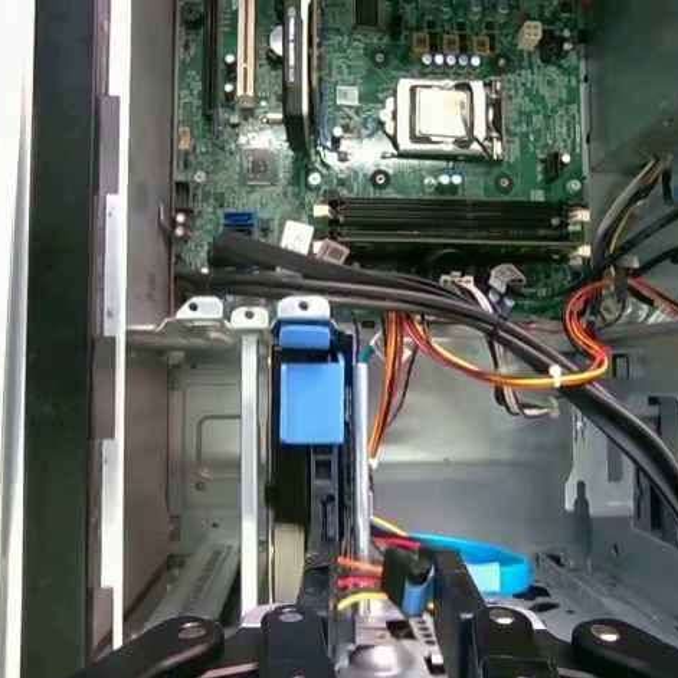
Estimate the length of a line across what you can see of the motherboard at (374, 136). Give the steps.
True size ≈ 24.5 cm
Endpoints: (176, 136), (582, 136)
Apparent size = 582 - 176 = 406 px
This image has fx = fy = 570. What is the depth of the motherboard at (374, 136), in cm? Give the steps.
Depth = focal length · true size / apparent size = 570 · 24.5 / 406 = 34.4 cm
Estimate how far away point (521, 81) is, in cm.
34.7
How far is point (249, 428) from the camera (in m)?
0.190
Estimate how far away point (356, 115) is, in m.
0.339
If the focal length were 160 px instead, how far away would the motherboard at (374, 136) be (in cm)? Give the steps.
Depth = focal length · true size / apparent size = 160 · 24.5 / 406 = 9.7 cm
